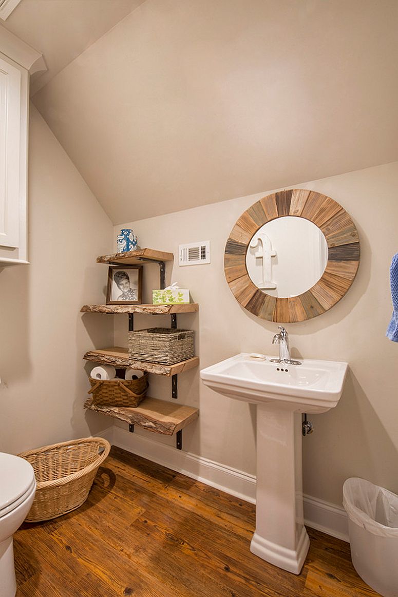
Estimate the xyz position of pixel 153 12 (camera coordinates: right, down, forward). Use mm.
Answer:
(-205, -1298, 1251)

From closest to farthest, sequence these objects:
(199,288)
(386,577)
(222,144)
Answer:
(386,577) < (222,144) < (199,288)

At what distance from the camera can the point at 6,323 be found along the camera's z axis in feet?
5.53

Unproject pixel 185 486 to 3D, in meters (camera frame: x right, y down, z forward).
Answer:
(-0.09, 1.22, 1.79)

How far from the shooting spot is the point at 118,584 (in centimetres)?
115

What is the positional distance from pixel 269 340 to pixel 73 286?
1.46 m

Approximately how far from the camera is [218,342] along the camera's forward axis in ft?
5.95

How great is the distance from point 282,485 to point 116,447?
1540mm

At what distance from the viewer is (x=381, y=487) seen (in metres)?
1.29

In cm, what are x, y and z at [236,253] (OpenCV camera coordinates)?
(23, -28, 168)

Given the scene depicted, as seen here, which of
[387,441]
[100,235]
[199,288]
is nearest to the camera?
[387,441]

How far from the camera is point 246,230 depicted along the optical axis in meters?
1.65

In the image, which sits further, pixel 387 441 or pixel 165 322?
pixel 165 322

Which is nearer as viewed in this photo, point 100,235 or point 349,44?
point 349,44

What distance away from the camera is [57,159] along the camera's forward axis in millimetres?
1960

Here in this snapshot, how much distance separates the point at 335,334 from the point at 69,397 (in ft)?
6.06

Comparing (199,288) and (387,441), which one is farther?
(199,288)

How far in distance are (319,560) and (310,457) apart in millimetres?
412

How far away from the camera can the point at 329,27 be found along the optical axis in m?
1.08

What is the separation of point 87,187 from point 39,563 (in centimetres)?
228

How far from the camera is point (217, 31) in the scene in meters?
1.22

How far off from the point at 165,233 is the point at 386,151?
4.54 feet

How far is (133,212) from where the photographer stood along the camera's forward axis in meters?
2.19
